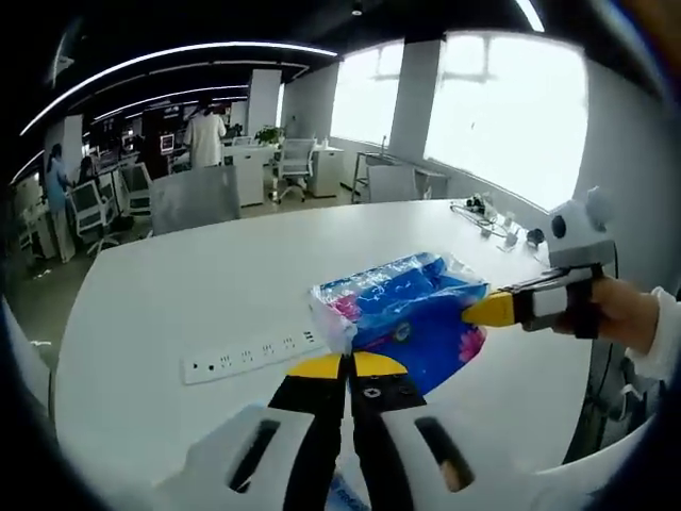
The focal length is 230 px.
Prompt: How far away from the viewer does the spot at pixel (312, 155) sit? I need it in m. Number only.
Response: 3.053

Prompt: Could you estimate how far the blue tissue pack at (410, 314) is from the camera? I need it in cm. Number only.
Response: 14.5

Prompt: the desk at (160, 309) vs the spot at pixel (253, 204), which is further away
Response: spot at pixel (253, 204)

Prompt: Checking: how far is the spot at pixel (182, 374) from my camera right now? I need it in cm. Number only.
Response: 27.1

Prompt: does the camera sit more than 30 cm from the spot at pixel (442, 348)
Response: no

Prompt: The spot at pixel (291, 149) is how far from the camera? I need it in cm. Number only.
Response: 279.0

